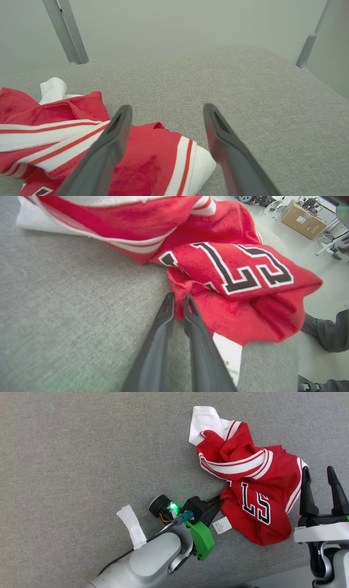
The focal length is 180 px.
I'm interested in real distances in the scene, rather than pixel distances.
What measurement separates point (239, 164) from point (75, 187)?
0.06m

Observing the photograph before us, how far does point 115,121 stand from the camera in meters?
0.09

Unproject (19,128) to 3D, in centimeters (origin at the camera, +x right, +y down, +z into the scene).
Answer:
(-12.4, 2.4, 13.4)

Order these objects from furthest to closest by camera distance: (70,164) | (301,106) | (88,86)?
(88,86) → (301,106) → (70,164)

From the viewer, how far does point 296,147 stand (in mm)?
199

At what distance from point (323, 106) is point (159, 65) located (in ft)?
0.85

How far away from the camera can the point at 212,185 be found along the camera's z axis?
16.8 cm

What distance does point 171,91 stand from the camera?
0.28 meters

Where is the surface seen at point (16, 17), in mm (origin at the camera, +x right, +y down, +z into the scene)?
(-503, -258, 522)

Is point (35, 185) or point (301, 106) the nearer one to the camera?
point (35, 185)

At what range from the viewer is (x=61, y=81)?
0.808 ft

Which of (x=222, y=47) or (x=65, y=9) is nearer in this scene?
(x=222, y=47)

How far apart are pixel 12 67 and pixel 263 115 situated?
81.5 centimetres

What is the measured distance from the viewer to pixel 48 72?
0.34 metres

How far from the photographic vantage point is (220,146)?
8.3cm

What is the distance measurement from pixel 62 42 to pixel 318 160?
28.43 inches

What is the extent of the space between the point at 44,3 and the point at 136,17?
0.946ft

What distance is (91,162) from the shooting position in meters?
0.07

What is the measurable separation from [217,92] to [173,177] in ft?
0.57

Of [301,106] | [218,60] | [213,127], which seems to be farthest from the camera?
[218,60]

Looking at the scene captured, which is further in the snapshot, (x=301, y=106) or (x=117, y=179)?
(x=301, y=106)

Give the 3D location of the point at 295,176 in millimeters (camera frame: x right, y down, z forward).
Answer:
(111, 73, 174)

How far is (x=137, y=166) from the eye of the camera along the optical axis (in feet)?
0.42
